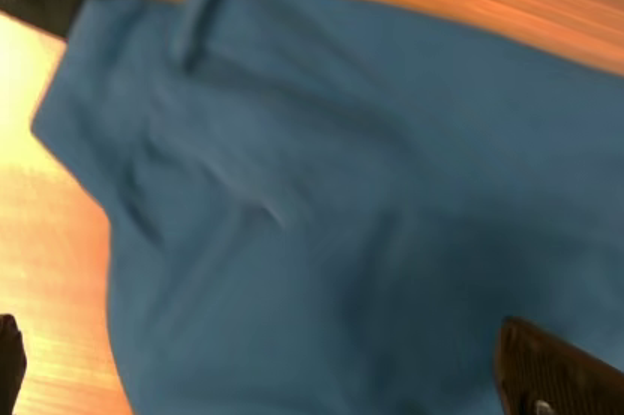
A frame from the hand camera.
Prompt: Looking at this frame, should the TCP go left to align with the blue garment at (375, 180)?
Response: No.

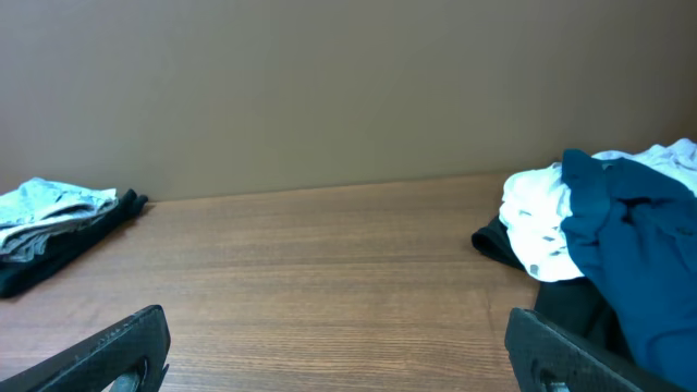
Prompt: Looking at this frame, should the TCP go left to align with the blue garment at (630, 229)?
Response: No.

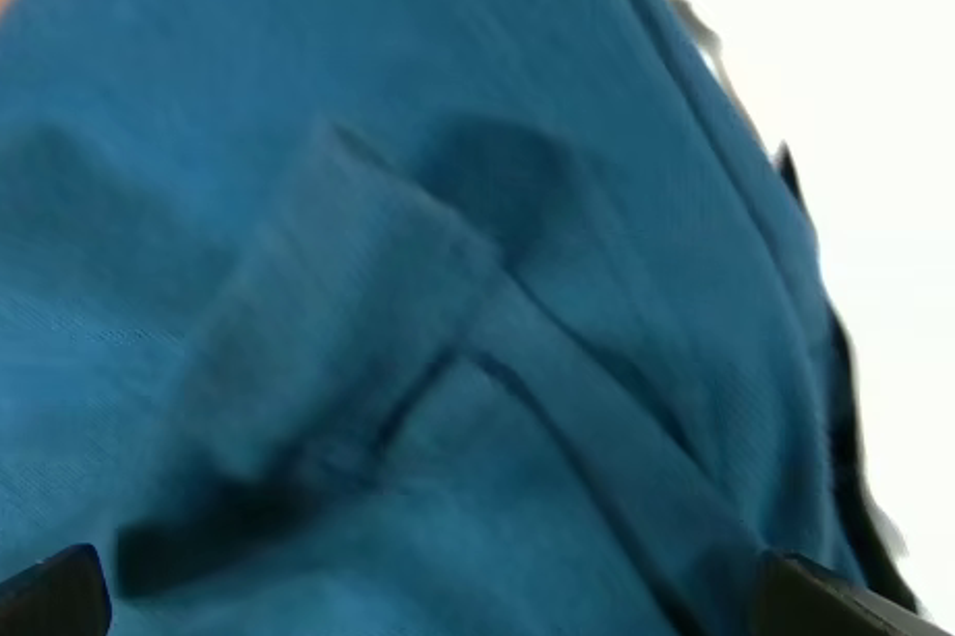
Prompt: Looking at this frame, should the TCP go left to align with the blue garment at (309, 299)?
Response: Yes.

